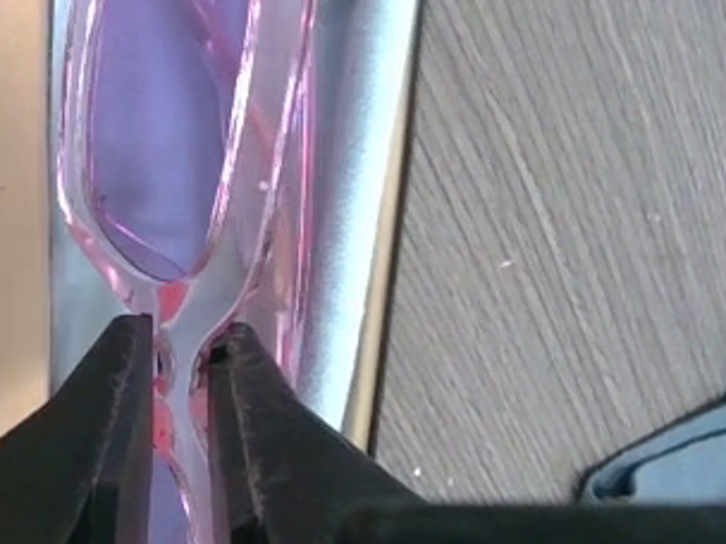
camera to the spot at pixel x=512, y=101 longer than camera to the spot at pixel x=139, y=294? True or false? true
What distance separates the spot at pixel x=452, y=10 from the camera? approx. 20.9 cm
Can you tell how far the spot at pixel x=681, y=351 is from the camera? approx. 29.1 cm
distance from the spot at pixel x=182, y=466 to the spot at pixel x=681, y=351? approx. 17.9 cm
